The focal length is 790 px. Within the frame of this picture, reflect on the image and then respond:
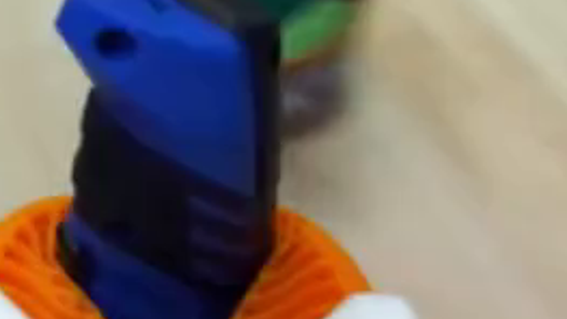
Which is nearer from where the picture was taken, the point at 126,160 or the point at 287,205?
the point at 126,160

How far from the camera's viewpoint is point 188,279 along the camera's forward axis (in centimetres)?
17.1

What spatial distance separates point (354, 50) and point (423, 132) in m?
0.087

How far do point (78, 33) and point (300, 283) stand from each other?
0.068 metres

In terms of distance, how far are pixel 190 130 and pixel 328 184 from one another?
1.336 feet

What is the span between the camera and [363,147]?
0.579 metres

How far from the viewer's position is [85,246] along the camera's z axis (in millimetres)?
168

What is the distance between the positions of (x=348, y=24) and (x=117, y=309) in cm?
36.2

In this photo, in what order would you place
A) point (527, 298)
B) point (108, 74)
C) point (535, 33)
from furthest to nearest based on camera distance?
point (535, 33) → point (527, 298) → point (108, 74)

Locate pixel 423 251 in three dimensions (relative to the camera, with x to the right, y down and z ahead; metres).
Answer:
(0.089, 0.060, 0.538)

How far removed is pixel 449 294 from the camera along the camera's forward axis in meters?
0.523

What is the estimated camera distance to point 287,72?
508mm

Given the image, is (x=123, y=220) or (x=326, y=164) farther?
(x=326, y=164)

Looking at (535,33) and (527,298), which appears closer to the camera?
(527,298)

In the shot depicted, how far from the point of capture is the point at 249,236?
0.558 ft

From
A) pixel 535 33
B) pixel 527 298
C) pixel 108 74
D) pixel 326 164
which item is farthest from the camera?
pixel 535 33

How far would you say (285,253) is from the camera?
17.1cm

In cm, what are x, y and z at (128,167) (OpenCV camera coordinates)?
(-3.2, 0.2, 16.2)

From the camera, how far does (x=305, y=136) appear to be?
58.3 centimetres

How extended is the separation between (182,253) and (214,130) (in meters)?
0.029

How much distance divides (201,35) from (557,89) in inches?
19.56

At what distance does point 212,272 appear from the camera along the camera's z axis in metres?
0.171

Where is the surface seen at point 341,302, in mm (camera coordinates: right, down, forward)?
(11, 28, 161)
